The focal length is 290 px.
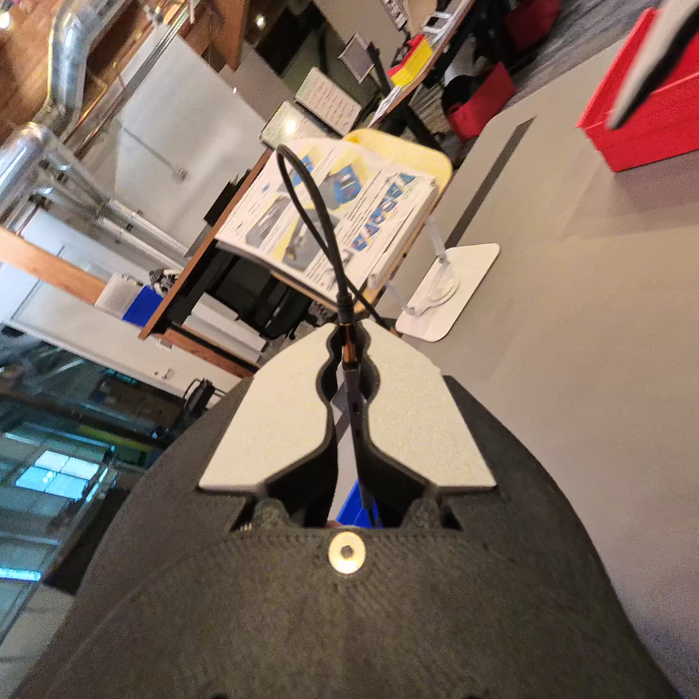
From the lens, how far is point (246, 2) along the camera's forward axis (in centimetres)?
475.4

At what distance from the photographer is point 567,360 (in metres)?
0.363

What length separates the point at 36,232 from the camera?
2975 mm

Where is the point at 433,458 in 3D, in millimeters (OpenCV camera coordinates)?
(20, 26, 68)

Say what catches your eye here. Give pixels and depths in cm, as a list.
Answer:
- copper-collared USB-C plug (346, 344): 12.8 cm
- red bin (650, 125): 36.5 cm
- slim dark grey hub (353, 408): 14.0 cm
- grey table (567, 359): 36.3 cm
- stand (464, 291): 56.4 cm

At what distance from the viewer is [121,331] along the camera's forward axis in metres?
3.466

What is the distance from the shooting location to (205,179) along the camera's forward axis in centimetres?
403.8

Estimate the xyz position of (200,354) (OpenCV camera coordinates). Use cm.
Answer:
(-132.8, 4.0, 260.7)

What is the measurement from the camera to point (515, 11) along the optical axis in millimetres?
2492

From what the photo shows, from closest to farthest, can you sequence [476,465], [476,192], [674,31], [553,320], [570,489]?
[476,465] → [674,31] → [570,489] → [553,320] → [476,192]

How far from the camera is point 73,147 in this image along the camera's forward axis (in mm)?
3249

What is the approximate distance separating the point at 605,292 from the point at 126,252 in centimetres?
479.0

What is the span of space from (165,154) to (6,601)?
5913mm

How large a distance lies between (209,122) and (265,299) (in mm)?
3366

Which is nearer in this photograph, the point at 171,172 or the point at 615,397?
the point at 615,397

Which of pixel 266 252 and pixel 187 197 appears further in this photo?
pixel 187 197

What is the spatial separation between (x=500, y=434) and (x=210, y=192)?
16.361 feet

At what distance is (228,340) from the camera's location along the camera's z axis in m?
4.016
